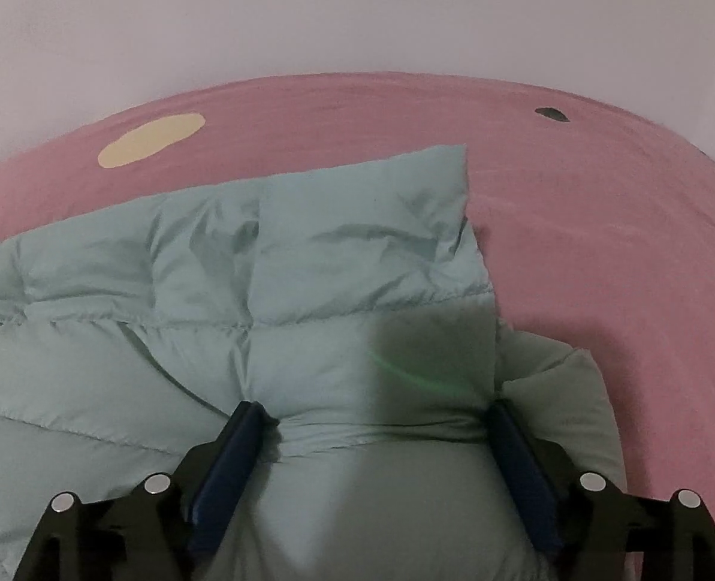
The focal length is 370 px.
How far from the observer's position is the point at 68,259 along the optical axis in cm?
14.6

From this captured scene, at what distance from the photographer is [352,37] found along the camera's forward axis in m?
0.37

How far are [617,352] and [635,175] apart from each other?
0.23m

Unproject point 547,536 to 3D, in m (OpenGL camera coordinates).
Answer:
(0.039, -0.051, -0.056)

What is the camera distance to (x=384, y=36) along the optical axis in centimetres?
37.4

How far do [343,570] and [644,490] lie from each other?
4.12 inches

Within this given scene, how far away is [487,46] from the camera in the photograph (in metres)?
0.38

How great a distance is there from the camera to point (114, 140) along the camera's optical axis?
312mm

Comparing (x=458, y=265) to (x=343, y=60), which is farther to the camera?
(x=343, y=60)

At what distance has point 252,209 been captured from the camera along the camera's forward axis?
0.498ft

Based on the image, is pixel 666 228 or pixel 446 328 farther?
pixel 666 228

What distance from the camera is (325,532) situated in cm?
7.6

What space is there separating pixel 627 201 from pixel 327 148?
0.23 m

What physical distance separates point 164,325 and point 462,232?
0.12 m

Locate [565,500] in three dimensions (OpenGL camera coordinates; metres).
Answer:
(0.043, -0.043, -0.058)

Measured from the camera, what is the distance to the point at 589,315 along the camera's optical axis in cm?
14.1

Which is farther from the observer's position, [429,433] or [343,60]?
[343,60]
